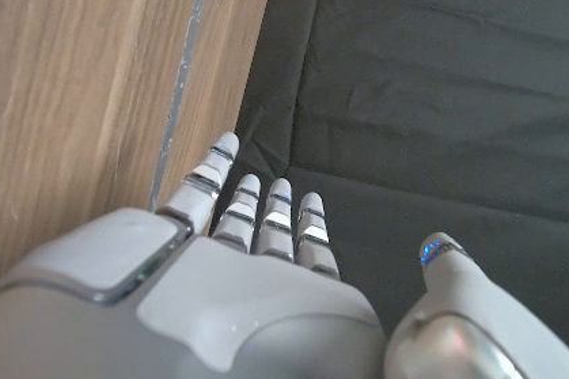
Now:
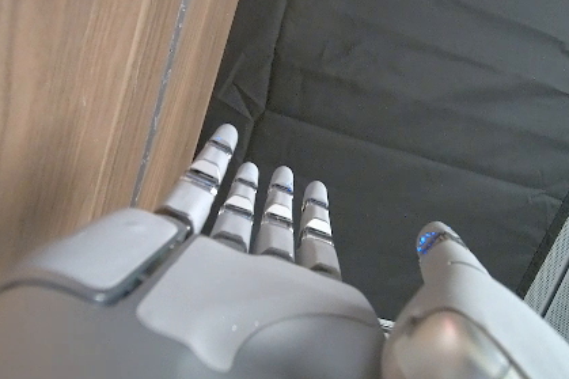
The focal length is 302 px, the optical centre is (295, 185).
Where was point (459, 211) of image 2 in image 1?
[530, 266]
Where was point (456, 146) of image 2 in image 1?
[519, 189]
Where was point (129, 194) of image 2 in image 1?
hidden
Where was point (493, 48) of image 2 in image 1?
[551, 73]
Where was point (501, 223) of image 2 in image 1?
out of view
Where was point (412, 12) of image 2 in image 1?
[449, 45]
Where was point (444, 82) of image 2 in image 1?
[496, 117]
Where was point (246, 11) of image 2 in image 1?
[263, 63]
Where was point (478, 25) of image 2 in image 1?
[529, 50]
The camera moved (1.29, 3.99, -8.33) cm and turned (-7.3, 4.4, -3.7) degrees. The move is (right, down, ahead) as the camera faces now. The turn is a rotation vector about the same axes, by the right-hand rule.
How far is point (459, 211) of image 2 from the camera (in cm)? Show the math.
In image 1: (530, 266)
Lens distortion: small, but non-square pixels can throw off triangulation
Depth by eye ~ 70.5 cm
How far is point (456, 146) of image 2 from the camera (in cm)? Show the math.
In image 1: (519, 189)
Lens distortion: small
Without the rotation = (519, 189) rotated by (7.3, -4.4, 3.7) degrees = (486, 164)
Disparity in x = 486 - 456 = 30 px
Pixels from centre = 486 - 295 = 191 px
Depth = (focal length * move right - pixels from centre * move ahead) / disparity = (302 * 1.29 - 191 * (-8.33)) / 30 = (389.58 - (-1591.03)) / 30 = 1980.61 / 30 = 66.0 cm
